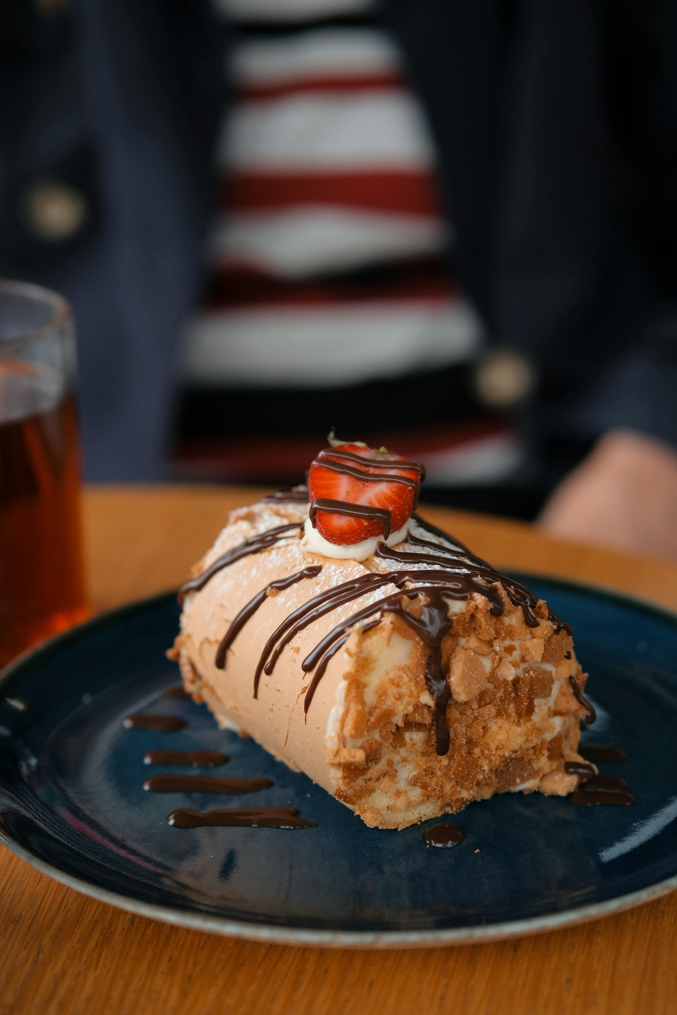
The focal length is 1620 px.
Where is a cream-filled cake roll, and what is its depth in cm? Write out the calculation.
Position in the image: (381, 648)
Edge pixels: (216, 541), (578, 779)
Apparent size = sqrt((578 - 216)**2 + (779 - 541)**2) = 433 px
Actual size ~ 10.3 cm
Depth = focal length * actual size / apparent size = 1620 * 10.3 / 433 = 38.5 cm
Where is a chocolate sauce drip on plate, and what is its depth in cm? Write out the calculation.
Position in the image: (239, 818)
Edge pixels: (167, 818), (315, 822)
Apparent size = sqrt((315 - 167)**2 + (822 - 818)**2) = 148 px
Actual size ~ 3.4 cm
Depth = focal length * actual size / apparent size = 1620 * 3.4 / 148 = 37.2 cm
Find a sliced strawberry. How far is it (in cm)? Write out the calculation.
Position in the image: (361, 491)
Edge pixels: (311, 500), (421, 477)
Apparent size = sqrt((421 - 311)**2 + (500 - 477)**2) = 112 px
Actual size ~ 2.7 cm
Depth = focal length * actual size / apparent size = 1620 * 2.7 / 112 = 39.1 cm
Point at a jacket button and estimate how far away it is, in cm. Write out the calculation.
Position in the image: (55, 211)
Edge pixels: (23, 205), (88, 216)
Apparent size = sqrt((88 - 23)**2 + (216 - 205)**2) = 66 px
Actual size ~ 2.8 cm
Depth = focal length * actual size / apparent size = 1620 * 2.8 / 66 = 68.7 cm
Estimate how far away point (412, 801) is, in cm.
37.9
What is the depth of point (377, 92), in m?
0.664
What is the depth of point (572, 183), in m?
0.688
